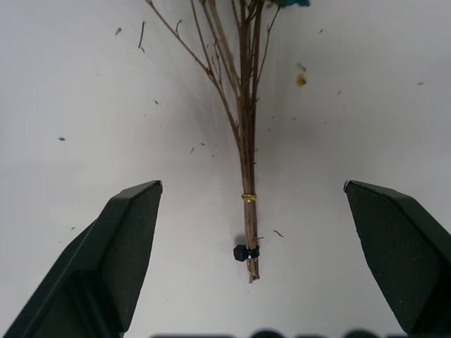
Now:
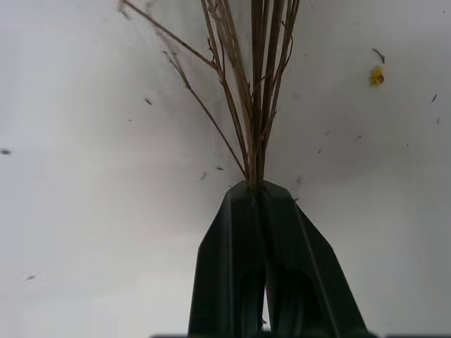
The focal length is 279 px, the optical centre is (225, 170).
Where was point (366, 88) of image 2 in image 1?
[295, 88]
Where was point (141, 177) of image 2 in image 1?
[151, 152]
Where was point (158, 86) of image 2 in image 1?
[162, 93]
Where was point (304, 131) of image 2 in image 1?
[256, 116]
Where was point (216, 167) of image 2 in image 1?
[201, 143]
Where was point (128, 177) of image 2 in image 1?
[143, 153]
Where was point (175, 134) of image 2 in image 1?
[173, 123]
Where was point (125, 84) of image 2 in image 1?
[141, 92]
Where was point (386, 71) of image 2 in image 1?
[307, 77]
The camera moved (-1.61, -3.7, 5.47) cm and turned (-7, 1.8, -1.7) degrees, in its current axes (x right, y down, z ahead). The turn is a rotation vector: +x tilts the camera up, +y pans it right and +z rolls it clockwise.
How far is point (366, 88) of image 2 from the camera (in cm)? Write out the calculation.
Same point in image 1: (295, 88)
Lens distortion: small
Corrected for the turn = (295, 88) rotated by (7, -1.8, 1.7) degrees = (292, 52)
Disparity in x = 292 - 366 = -74 px
Pixels from centre = 292 - 225 = 67 px
Depth = (focal length · move right - pixels from centre · move ahead) / disparity = (279 · (-1.61) - 67 · 5.47) / (-74) = (-449.19 - 366.49) / (-74) = -815.68 / (-74) = 11.0 cm
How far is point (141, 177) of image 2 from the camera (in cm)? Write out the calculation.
Same point in image 1: (151, 152)
Lens distortion: small
Corrected for the turn = (151, 152) rotated by (7, -1.8, 1.7) degrees = (141, 115)
Disparity in y = 115 - 177 = -62 px
Pixels from centre = 115 - 170 = -55 px
Depth = (focal length · move down - pixels from centre · move ahead) / disparity = (279 · (-3.7) - (-55) · 5.47) / (-62) = (-1032.3 - (-300.85)) / (-62) = -731.45 / (-62) = 11.8 cm
